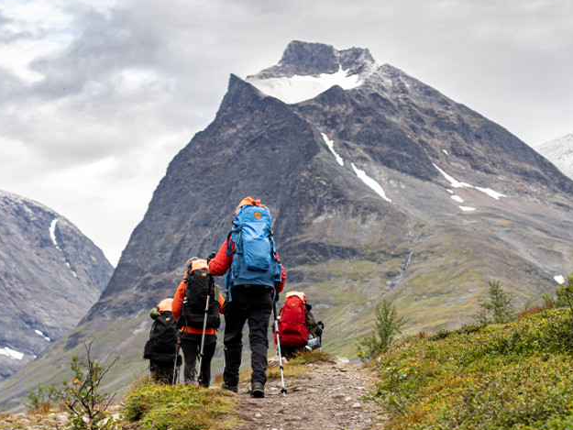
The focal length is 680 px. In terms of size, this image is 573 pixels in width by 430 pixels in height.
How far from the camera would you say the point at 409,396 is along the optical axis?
992 centimetres

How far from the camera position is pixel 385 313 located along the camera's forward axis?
1078 inches

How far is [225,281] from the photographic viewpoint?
43.2 ft

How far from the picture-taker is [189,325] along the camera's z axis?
14.5 meters

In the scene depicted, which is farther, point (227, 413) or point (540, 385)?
point (227, 413)

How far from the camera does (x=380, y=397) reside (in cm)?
1098

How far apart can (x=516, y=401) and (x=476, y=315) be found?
29709 mm

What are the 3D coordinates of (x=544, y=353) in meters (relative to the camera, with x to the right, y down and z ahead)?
(3.82, 2.06, 9.85)

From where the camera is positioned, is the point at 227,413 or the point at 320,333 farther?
the point at 320,333

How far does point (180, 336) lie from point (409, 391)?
5.91 metres

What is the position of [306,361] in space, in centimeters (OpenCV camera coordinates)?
(55, 401, 1835)

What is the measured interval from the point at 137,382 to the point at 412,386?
272 inches

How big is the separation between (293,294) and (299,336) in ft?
3.91

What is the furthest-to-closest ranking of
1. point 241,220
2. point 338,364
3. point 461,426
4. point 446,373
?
point 338,364 → point 241,220 → point 446,373 → point 461,426

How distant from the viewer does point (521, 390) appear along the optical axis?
280 inches

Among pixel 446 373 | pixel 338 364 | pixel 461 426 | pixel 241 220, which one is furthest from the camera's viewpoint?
pixel 338 364

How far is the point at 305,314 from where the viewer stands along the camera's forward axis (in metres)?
18.8

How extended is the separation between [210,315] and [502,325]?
6562 millimetres

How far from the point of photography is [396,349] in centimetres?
1716

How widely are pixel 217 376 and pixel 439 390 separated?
990cm

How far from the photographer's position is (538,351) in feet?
33.6

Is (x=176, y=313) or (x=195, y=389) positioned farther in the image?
(x=176, y=313)

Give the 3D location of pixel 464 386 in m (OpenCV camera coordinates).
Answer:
(2.36, 2.27, 8.82)
